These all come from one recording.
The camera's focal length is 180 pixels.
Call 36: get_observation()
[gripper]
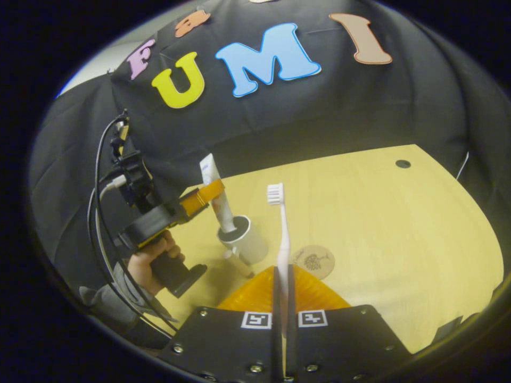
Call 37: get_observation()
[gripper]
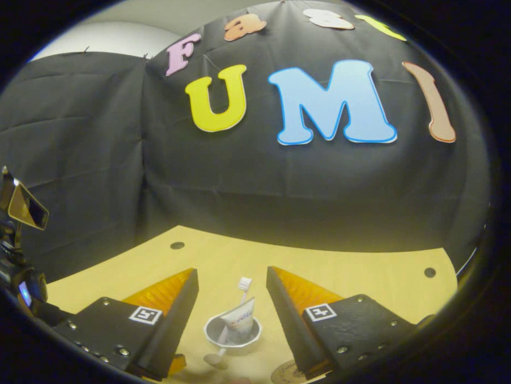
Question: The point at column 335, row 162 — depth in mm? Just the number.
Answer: 453

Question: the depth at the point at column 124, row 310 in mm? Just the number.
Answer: 51

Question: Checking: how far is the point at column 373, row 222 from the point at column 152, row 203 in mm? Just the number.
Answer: 1043

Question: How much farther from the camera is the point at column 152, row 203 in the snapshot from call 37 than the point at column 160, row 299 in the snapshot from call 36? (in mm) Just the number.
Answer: 557

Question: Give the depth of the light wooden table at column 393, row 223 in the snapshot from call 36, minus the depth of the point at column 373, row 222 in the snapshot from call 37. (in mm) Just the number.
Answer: -149

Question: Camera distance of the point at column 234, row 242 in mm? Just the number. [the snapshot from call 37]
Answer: 585

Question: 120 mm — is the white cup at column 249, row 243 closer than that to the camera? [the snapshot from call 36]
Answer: No

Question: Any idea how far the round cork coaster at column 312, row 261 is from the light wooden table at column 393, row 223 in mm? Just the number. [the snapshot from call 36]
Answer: 204

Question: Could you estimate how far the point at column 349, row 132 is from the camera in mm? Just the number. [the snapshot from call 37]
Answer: 410

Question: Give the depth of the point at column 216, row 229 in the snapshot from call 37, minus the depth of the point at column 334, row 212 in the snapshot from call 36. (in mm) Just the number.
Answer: 332

